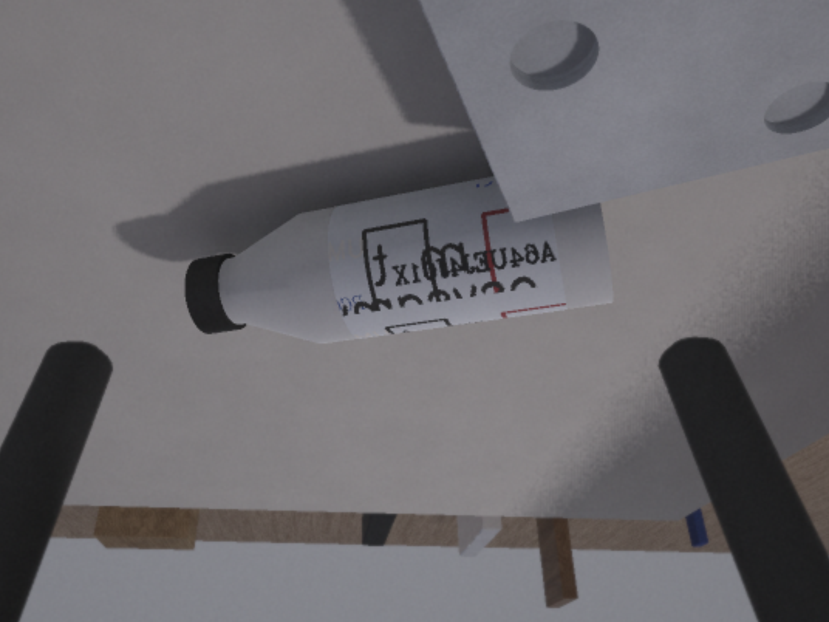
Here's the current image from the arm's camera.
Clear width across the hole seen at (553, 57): 2.0 centimetres
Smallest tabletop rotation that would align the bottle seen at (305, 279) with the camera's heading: 76°
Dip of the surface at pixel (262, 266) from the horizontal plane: 77°
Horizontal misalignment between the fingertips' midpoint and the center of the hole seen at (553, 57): 4.2 centimetres
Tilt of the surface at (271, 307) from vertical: 51°
